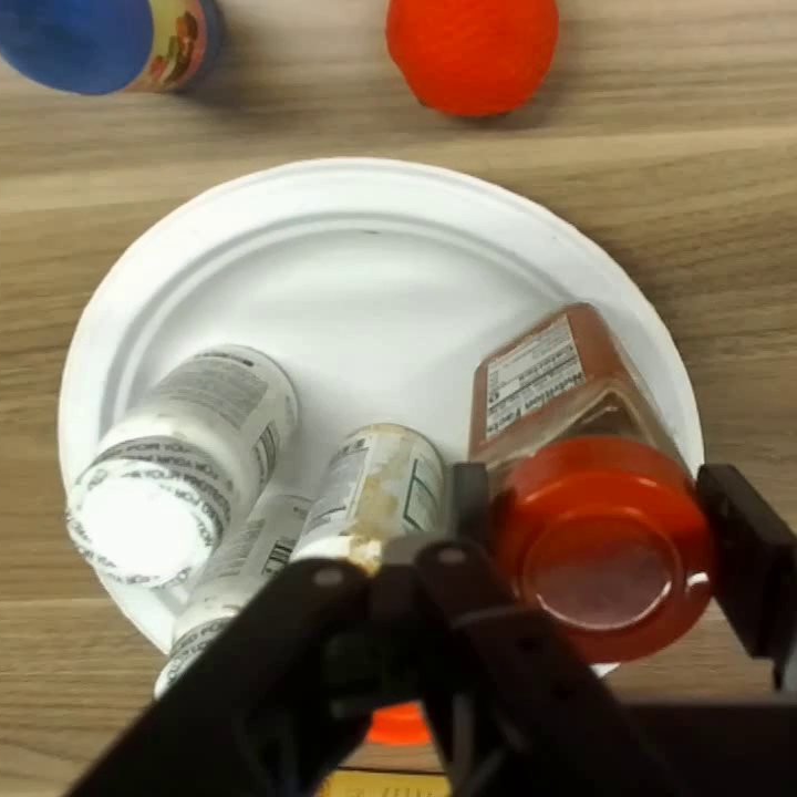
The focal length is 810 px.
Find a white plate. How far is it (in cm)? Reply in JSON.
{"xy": [368, 267], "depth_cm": 26.1}
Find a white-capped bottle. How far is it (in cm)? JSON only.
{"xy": [175, 477], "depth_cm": 20.6}
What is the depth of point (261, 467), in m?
0.243
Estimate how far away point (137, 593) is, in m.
0.299
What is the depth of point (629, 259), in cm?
25.9
